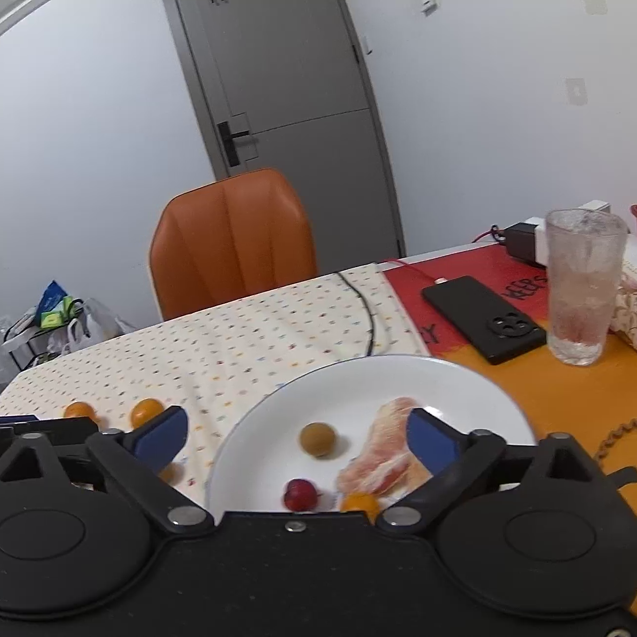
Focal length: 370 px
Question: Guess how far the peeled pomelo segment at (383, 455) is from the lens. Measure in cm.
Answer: 22.3 centimetres

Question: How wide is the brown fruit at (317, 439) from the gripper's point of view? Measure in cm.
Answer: 2.8 centimetres

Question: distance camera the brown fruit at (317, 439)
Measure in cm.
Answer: 25.3 centimetres

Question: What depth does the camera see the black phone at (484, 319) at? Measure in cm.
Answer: 34.6 centimetres

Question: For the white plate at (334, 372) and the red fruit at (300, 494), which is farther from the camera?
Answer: the white plate

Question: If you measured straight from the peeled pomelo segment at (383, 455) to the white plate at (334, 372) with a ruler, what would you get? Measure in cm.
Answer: 8.9 centimetres

